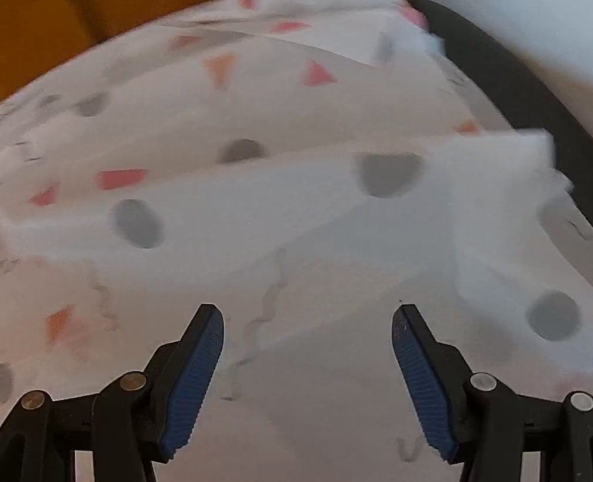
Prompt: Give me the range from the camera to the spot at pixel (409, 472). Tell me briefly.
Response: Around 5.7 inches.

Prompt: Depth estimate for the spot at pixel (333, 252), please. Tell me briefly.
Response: About 7.1 inches.

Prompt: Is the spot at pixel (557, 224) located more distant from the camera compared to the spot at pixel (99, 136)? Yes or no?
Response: No.

